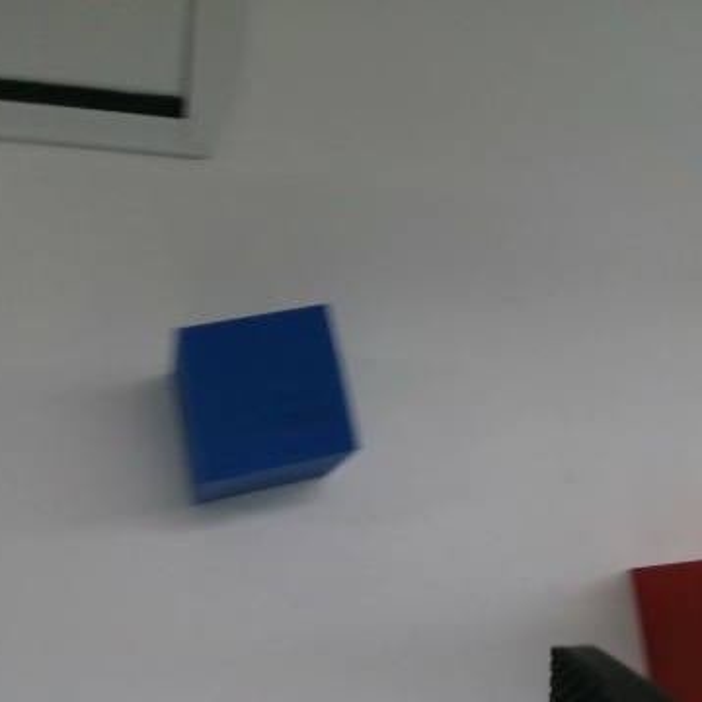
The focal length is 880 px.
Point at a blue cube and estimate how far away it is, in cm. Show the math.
Pixel: (264, 400)
Endpoints: (184, 416), (344, 389)
Span in pixels = sqrt((344 - 184)^2 + (416 - 389)^2) = 162 px
Real span ≈ 4.6 cm
Depth = focal length * real span / span in pixels = 880 * 4.6 / 162 = 25.0 cm
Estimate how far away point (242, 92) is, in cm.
33.2
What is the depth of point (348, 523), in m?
0.30
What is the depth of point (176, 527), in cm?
28.8
